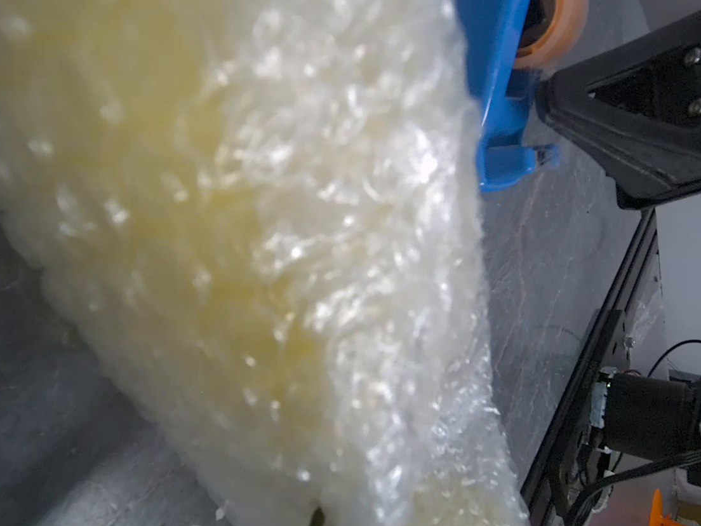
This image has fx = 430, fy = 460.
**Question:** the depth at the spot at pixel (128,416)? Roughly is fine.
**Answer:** 0.11 m.

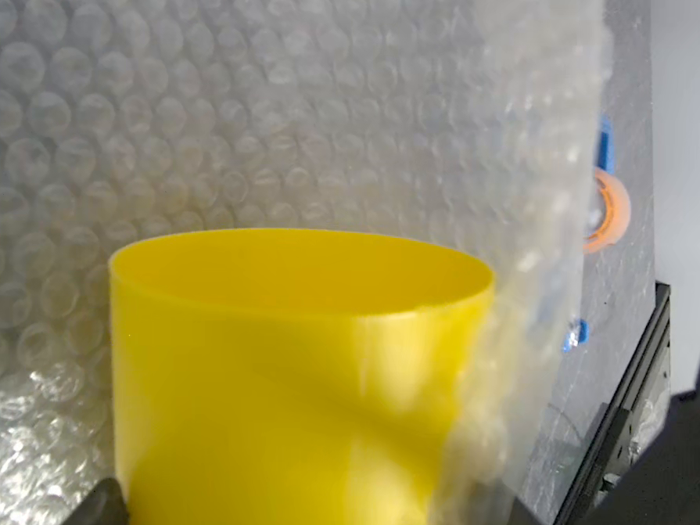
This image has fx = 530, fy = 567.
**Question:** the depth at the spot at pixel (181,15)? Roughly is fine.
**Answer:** 0.13 m.

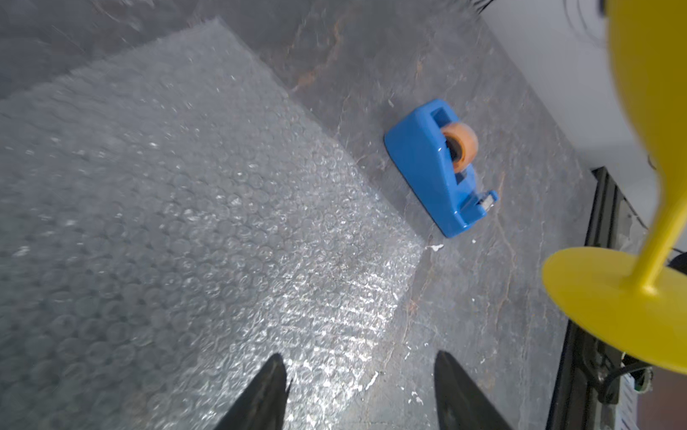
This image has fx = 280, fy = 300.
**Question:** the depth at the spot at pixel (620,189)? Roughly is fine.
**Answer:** 0.52 m.

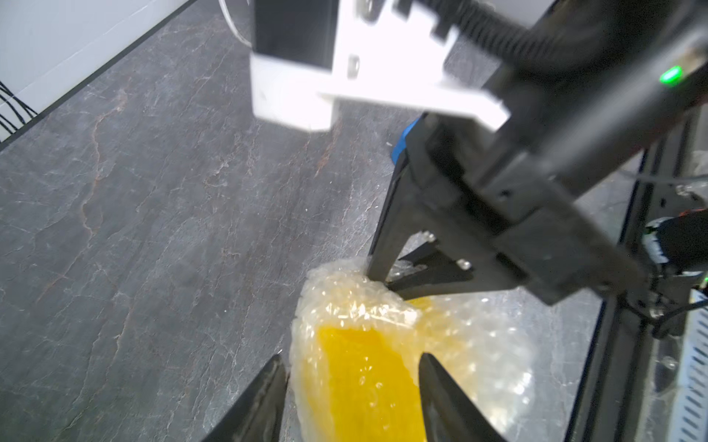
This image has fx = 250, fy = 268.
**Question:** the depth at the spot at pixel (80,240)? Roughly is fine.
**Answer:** 0.28 m.

